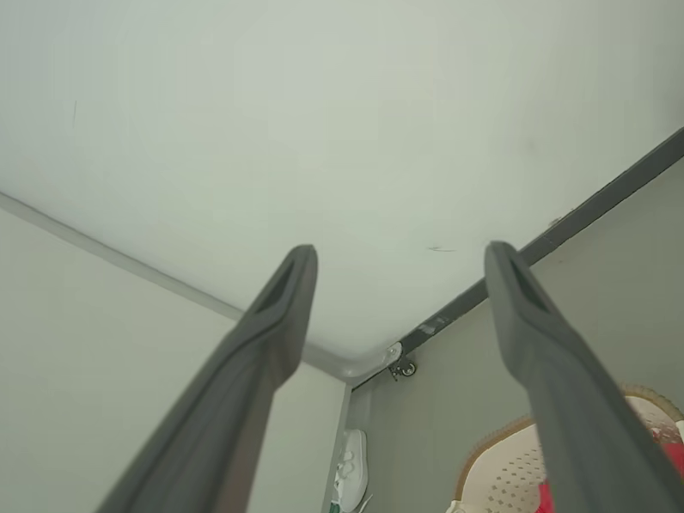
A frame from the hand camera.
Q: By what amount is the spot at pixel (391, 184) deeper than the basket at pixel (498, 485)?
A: 213 millimeters
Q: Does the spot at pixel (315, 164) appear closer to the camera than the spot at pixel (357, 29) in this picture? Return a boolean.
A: false
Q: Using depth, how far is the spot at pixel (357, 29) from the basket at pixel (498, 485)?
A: 635 millimeters
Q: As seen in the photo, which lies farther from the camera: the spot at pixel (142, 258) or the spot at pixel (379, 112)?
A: the spot at pixel (142, 258)
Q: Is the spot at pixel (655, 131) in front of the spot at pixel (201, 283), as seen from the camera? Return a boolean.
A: true
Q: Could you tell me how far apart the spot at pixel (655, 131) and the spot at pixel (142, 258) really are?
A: 1019 millimeters
